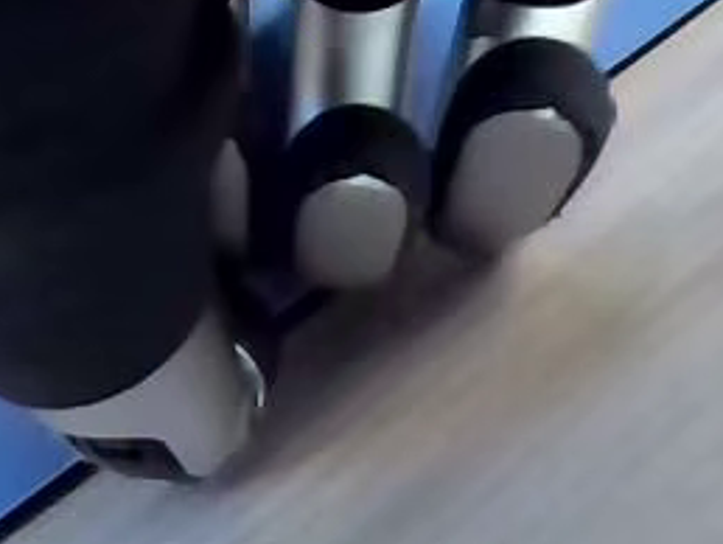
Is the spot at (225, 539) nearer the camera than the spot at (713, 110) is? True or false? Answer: True.
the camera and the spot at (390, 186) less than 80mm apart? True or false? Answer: False.
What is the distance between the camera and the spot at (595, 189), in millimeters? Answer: The spot at (595, 189) sits about 126mm away.
